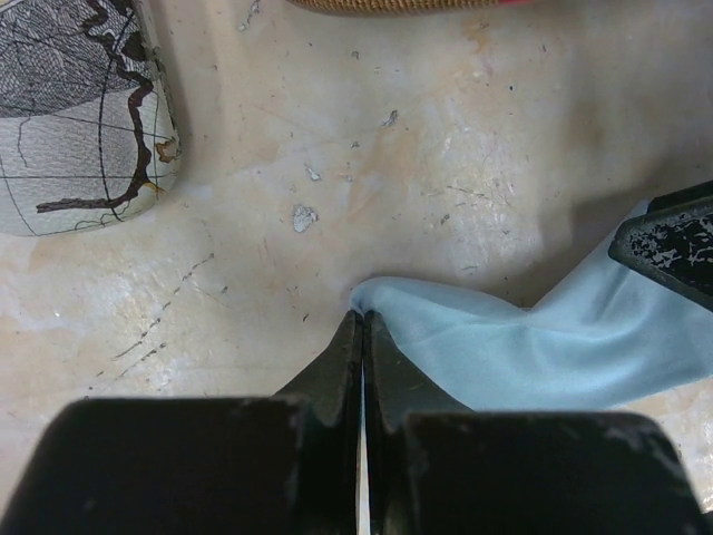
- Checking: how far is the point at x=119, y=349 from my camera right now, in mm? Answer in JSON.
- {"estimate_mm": 147}
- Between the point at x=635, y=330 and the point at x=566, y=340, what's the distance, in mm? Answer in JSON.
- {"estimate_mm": 26}
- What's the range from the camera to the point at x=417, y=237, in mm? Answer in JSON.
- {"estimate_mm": 150}
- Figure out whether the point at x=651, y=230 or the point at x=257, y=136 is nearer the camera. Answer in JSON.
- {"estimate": "point at x=651, y=230"}
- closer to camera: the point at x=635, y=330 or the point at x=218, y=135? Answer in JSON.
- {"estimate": "point at x=218, y=135"}
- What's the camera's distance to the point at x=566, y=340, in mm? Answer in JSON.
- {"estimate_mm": 159}
